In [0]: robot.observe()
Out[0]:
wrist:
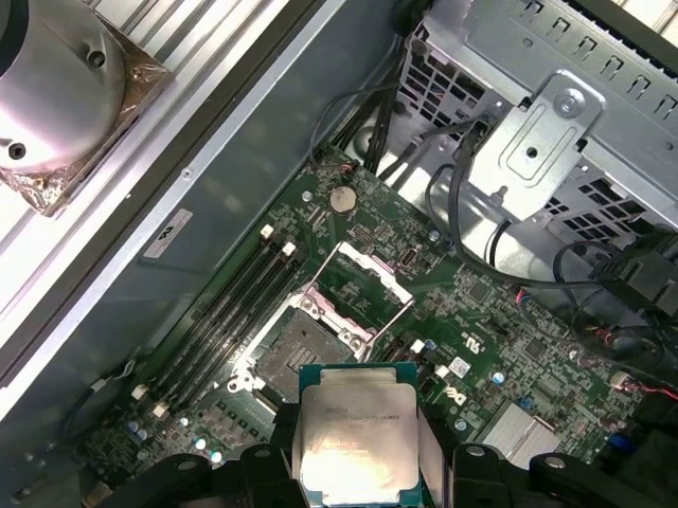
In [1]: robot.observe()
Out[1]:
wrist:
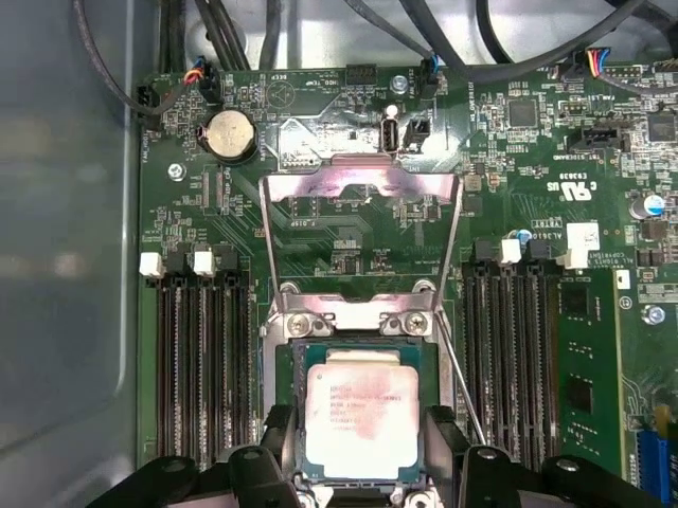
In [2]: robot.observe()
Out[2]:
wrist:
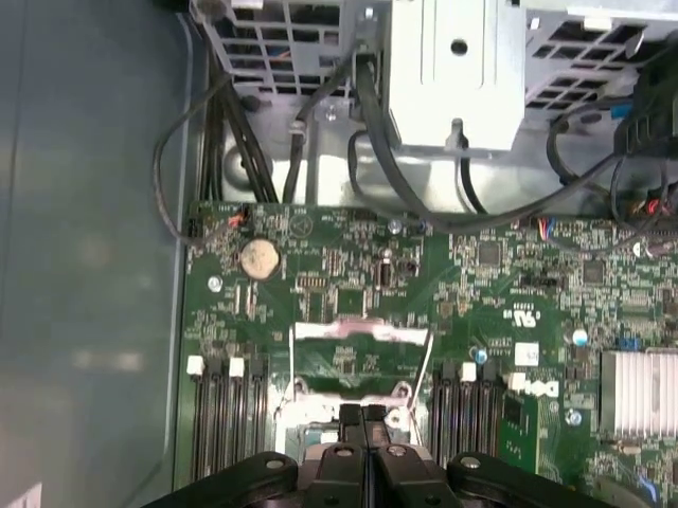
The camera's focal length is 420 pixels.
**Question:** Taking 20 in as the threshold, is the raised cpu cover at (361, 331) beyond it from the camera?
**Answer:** no

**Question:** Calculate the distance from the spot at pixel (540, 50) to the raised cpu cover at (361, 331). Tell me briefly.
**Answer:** Best guess: 6.0 in.

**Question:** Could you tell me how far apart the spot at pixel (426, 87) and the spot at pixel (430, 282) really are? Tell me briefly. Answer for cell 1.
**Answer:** Just about 3.1 in.

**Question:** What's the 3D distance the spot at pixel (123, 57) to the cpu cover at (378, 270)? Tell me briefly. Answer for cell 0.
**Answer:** About 10.9 in apart.

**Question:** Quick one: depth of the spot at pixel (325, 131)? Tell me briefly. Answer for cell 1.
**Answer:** Maybe 7.0 in.

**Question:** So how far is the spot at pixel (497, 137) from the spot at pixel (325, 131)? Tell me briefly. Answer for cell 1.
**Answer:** About 2.8 in apart.

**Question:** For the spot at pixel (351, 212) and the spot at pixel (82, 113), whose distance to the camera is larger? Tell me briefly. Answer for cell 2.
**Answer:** The spot at pixel (351, 212), by depth.

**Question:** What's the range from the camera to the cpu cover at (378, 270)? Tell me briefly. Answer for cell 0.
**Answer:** It's roughly 10.5 in from the lens.

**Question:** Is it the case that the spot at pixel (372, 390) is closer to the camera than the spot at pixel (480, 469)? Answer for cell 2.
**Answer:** no

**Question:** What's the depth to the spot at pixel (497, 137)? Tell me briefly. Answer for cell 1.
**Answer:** The camera is 6.9 in from the spot at pixel (497, 137).

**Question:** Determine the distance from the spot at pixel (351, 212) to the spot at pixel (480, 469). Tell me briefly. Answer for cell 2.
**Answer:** 5.8 in or so.

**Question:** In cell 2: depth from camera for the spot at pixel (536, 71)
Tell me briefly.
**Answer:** Somewhere near 7.7 in.

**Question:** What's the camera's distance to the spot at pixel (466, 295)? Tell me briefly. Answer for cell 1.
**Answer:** Estimated at 6.7 in.

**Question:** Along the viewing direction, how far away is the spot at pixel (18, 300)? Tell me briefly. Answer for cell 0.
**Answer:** The spot at pixel (18, 300) sits about 13.3 in away.

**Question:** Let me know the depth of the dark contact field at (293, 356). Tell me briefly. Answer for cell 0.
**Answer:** Maybe 12.2 in.

